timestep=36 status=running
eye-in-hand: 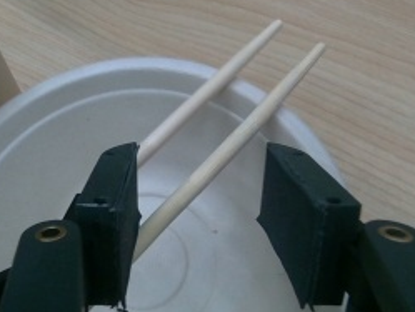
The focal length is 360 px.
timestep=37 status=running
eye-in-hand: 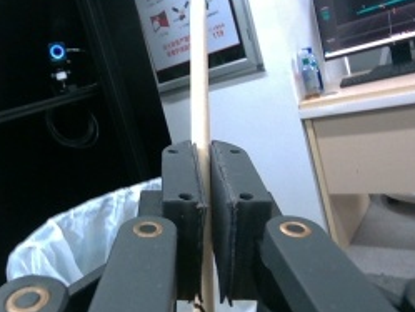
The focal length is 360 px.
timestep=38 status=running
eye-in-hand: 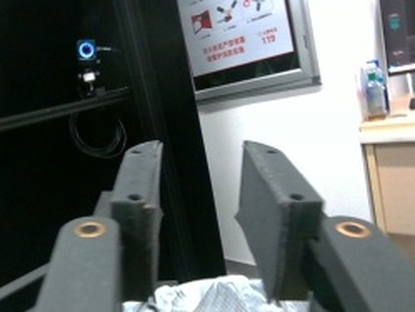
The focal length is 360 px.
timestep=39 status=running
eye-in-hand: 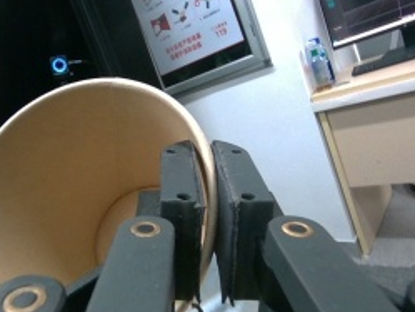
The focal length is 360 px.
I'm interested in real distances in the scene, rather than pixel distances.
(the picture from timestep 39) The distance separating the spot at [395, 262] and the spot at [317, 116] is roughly 66.1 centimeters.
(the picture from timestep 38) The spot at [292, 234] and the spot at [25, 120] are 125.8 centimeters apart.
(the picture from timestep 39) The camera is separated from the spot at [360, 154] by 148.0 centimeters.
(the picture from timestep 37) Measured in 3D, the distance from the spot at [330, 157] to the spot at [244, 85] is 47.2 centimeters.
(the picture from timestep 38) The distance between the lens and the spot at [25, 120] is 116.0 centimeters.
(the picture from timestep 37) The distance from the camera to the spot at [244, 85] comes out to 161.3 centimeters.
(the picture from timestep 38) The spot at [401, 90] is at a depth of 172.0 centimeters.
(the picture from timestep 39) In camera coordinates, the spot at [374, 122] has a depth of 140.1 centimeters.
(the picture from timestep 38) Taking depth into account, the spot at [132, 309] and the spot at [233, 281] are 8.1 centimeters apart.
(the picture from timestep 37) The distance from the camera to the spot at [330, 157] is 155.2 centimeters.
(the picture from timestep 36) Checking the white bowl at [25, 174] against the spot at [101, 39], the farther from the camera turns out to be the spot at [101, 39].
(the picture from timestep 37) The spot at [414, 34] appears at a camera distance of 158.0 centimeters.
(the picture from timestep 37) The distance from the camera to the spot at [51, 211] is 147.9 centimeters.
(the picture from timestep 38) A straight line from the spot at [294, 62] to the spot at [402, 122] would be 41.3 centimeters long.
